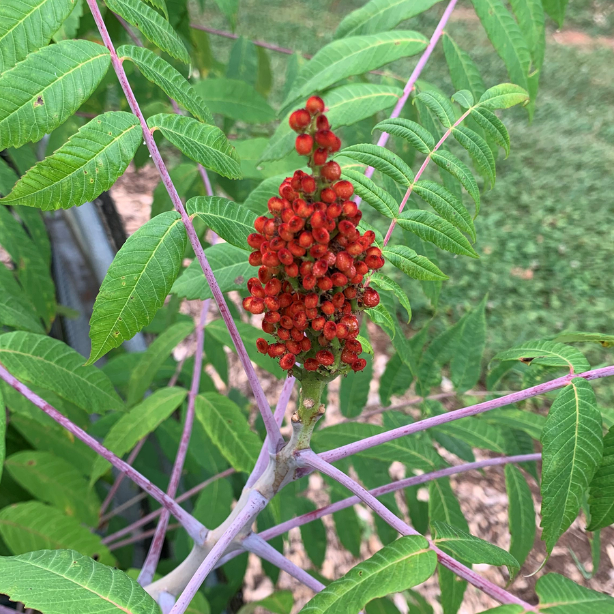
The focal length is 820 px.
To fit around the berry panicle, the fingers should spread 4.5 cm.
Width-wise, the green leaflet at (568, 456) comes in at 2.2 cm.
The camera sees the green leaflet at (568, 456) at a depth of 32.0 cm.
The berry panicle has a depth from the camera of 28.0 cm.
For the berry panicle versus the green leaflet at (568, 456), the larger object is the berry panicle.
